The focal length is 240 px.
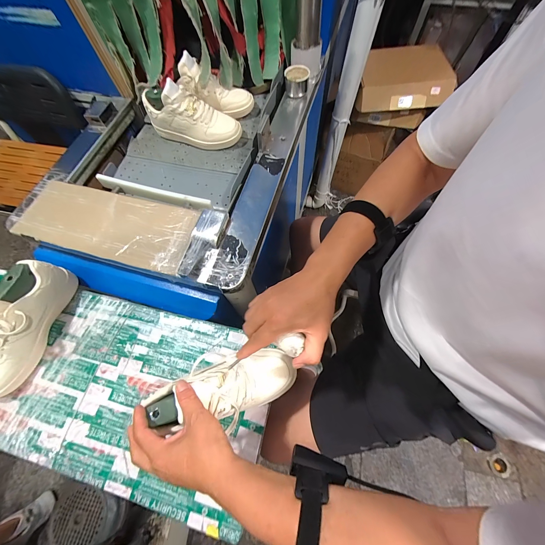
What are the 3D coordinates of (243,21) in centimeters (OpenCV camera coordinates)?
(-7.5, -64.6, 61.5)

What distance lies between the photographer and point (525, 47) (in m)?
0.221

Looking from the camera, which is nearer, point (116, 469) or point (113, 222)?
point (116, 469)

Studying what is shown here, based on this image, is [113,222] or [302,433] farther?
[113,222]

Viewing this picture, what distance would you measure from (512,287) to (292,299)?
209 millimetres

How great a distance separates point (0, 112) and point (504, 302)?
4.870 feet

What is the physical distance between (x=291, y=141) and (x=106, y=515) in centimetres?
103.7

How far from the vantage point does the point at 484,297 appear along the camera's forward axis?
0.737ft

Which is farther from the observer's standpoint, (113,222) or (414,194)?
(113,222)

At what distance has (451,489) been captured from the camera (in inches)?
36.86

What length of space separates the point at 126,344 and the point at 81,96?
2.761 ft

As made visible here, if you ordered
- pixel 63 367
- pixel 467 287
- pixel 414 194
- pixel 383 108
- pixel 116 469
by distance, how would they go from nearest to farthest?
1. pixel 467 287
2. pixel 414 194
3. pixel 116 469
4. pixel 63 367
5. pixel 383 108

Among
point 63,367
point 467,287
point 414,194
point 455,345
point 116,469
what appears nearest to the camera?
point 467,287

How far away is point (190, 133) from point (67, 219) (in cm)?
37.6

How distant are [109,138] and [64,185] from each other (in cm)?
21.8

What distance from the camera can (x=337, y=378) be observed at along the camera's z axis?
0.496 meters

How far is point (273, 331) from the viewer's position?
1.016ft

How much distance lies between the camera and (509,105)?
22.8 cm

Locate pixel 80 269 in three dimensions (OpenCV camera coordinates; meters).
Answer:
(-0.462, -0.007, 0.578)

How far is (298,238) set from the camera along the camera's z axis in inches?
32.99

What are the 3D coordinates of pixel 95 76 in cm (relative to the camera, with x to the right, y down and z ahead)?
(-52.2, -57.8, 70.8)

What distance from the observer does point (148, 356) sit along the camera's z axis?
498 mm

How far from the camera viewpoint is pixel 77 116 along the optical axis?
839 mm
